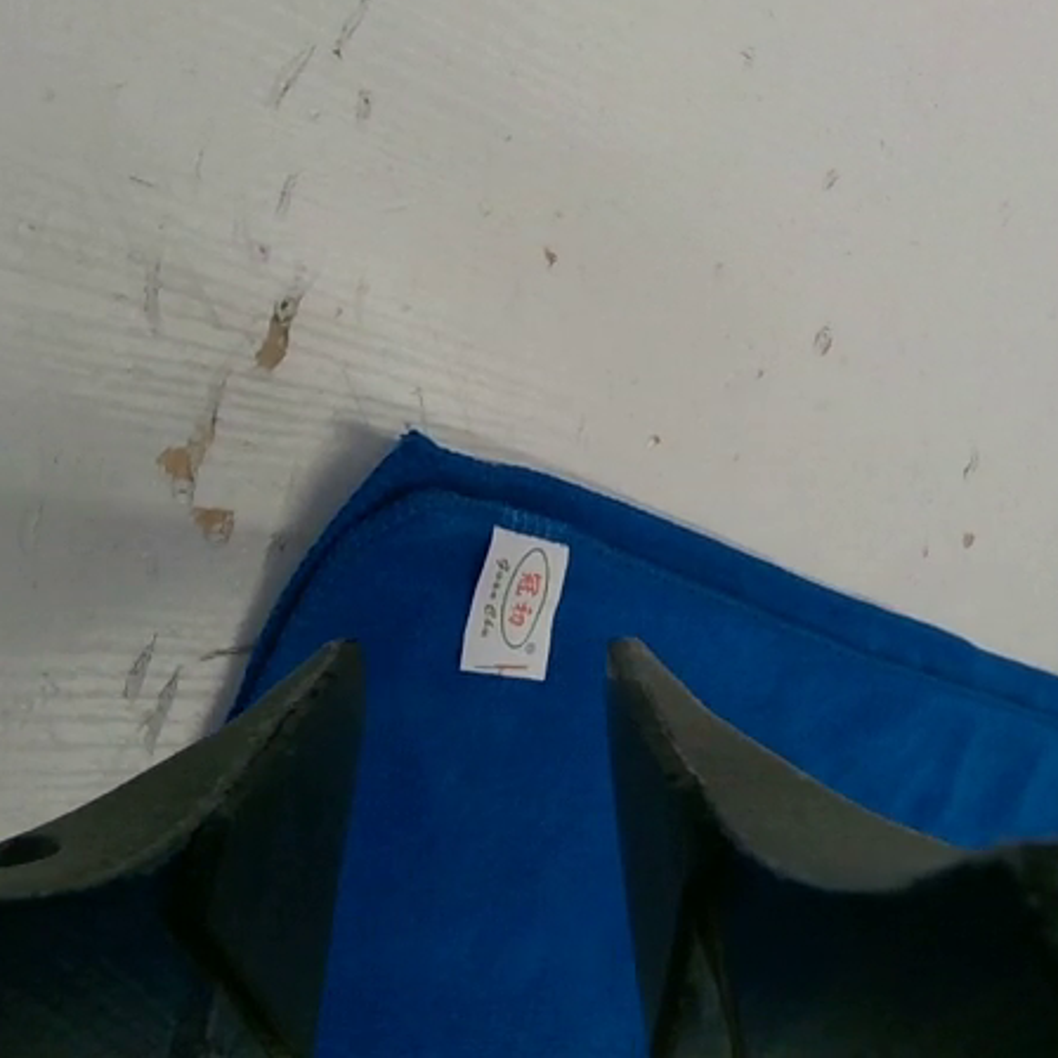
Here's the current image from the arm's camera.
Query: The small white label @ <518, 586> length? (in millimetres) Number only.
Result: 35
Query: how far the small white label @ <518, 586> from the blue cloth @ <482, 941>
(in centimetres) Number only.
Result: 9.6
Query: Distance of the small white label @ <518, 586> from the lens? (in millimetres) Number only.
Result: 232
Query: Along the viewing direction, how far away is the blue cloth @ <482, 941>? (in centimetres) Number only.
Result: 24.2
